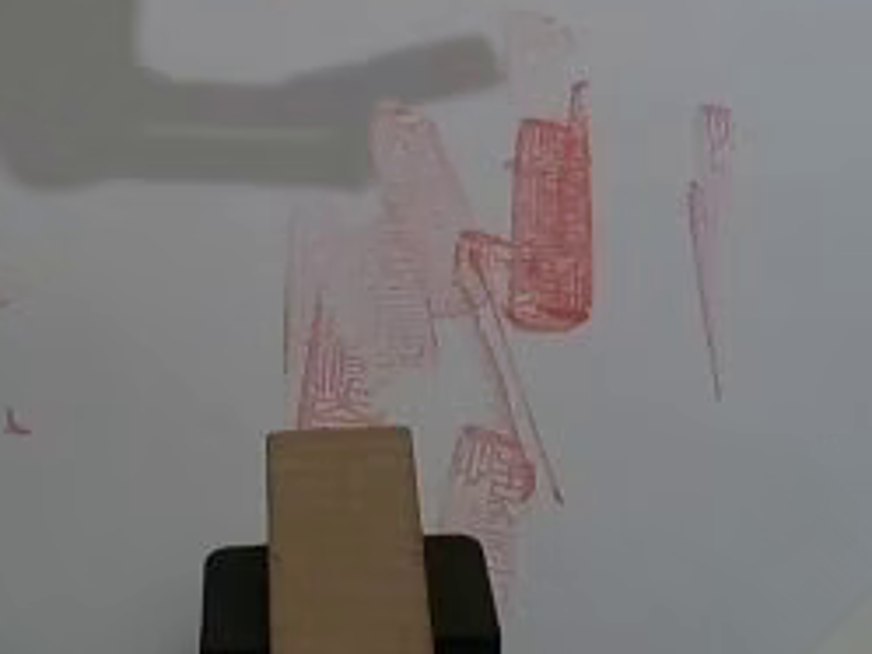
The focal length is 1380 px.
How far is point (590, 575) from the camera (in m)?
0.197
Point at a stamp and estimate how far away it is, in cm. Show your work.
Pixel: (348, 599)
Endpoints: (268, 651), (436, 643)
Size in the image = √((436 - 268)² + (651 - 643)²) = 168 px
Physical size ≈ 1.8 cm
Distance from the camera = focal length × physical size / size in the image = 1380 × 1.8 / 168 = 14.8 cm
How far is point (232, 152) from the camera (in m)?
0.235
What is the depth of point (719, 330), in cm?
22.0
